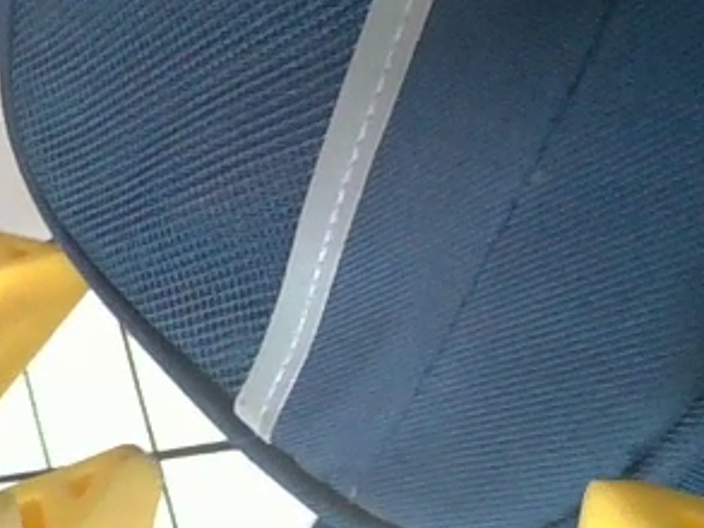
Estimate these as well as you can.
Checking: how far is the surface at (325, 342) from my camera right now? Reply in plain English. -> The surface at (325, 342) has a depth from the camera of 15.1 cm.
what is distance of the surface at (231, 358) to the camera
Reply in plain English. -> The camera sees the surface at (231, 358) at a depth of 16.8 cm.
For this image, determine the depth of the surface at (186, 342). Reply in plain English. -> The z-distance from the camera to the surface at (186, 342) is 17.7 cm.
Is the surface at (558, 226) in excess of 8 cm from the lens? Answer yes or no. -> yes
